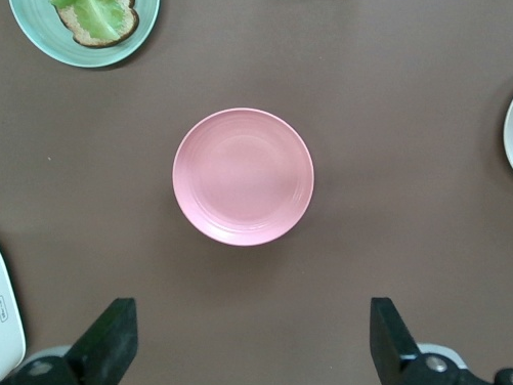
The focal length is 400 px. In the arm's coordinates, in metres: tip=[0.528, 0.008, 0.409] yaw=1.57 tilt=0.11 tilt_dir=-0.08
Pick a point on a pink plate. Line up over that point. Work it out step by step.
Pink plate: at (243, 165)
Spot straight below the gripper: (274, 144)
Offset right in the image: about -0.047 m
Offset up in the image: about -0.030 m
Image right, in the arm's axes = (cos(yaw), sin(yaw)) = (cos(1.57), sin(1.57)) = (0.001, 1.000)
Image up, in the arm's axes = (-sin(yaw), cos(yaw)) = (-1.000, 0.001)
Move = offset right * image right + offset up * image up = -0.047 * (0.001, 1.000) + (-0.030) * (-1.000, 0.001) = (0.030, -0.047) m
Target = tip + move = (0.528, 0.008) + (0.030, -0.047) = (0.558, -0.039) m
Distance to move = sqrt(0.030^2 + (-0.047)^2) = 0.056 m
Lined up before moving (within 0.02 m)? 0.056 >= 0.02, so no
